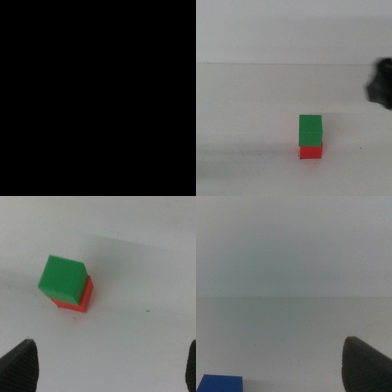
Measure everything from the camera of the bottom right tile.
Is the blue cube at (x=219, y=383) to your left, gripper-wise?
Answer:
yep
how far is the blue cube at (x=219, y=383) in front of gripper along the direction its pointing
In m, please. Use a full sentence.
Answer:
Looking down the gripper's axis, the fingertips are behind the blue cube at (x=219, y=383) by 0.142m.
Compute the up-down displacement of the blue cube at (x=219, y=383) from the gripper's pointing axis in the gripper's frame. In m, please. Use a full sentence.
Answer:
To line the gripper up with the blue cube at (x=219, y=383) in its own frame, it must move 0.142m down.
